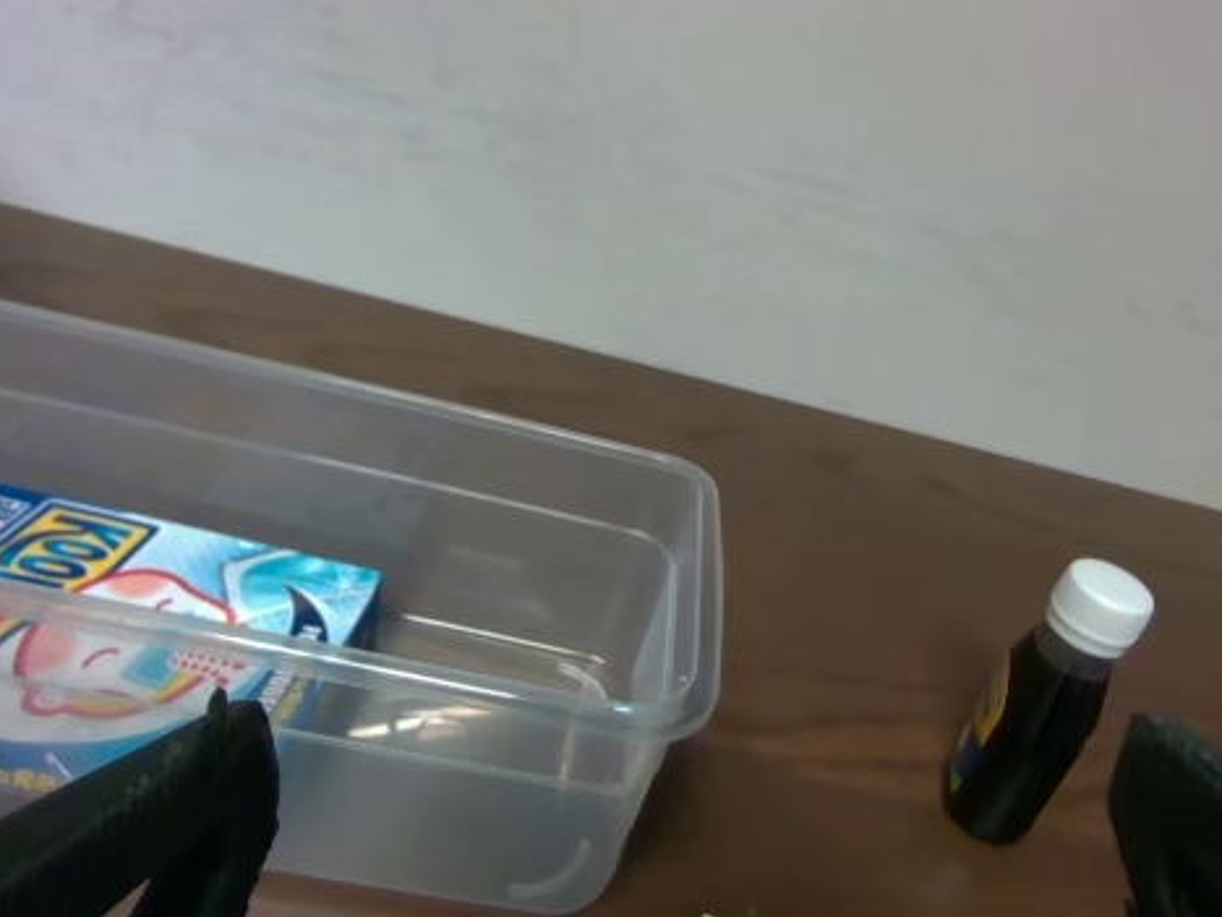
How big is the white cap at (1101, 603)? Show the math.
Real size ≈ 3.2 cm
Edge pixels: (1073, 646), (1124, 570)
Size in the image = √((1124 - 1073)² + (646 - 570)²) = 92 px
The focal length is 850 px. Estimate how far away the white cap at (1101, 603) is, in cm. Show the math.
Depth = focal length · real size / size in the image = 850 · 3.2 / 92 = 29.6 cm
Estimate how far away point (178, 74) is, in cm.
53.2
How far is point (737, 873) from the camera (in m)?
0.285
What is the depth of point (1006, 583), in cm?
48.6
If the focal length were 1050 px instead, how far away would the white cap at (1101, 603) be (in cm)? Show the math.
Depth = focal length · real size / size in the image = 1050 · 3.2 / 92 = 36.5 cm
